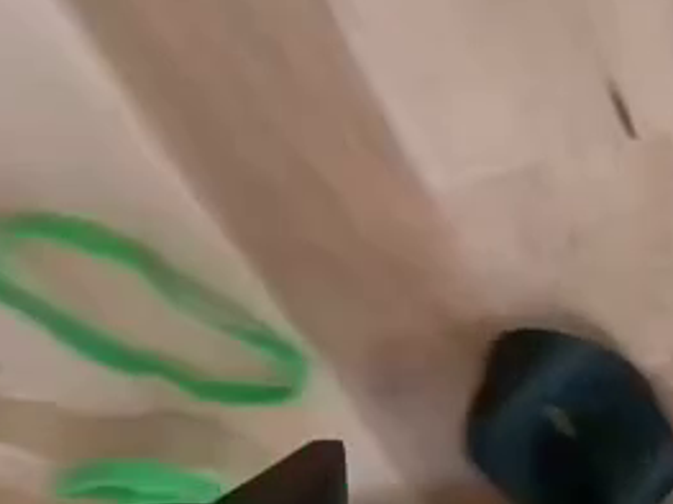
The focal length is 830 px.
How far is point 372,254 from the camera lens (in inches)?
6.36

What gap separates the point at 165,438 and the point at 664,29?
15.5cm

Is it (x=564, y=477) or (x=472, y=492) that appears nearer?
(x=564, y=477)

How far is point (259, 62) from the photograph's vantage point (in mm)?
144

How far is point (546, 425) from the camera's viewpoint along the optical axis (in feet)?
0.530

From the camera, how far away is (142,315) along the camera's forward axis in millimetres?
192

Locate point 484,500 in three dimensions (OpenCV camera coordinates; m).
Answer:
(0.036, 0.061, 0.198)

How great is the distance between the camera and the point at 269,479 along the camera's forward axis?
0.092 m

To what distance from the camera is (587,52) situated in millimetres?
125

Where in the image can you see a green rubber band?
(136,310)

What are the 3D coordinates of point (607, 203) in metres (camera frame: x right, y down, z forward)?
(0.046, -0.008, 0.139)

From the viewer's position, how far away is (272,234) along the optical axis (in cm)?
16.6

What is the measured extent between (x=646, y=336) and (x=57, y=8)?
0.117m

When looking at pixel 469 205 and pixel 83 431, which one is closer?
pixel 469 205

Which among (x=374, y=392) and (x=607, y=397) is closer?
(x=607, y=397)

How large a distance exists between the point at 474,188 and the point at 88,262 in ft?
0.282

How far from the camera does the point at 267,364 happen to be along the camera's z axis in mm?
189

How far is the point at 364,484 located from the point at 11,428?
0.310 feet
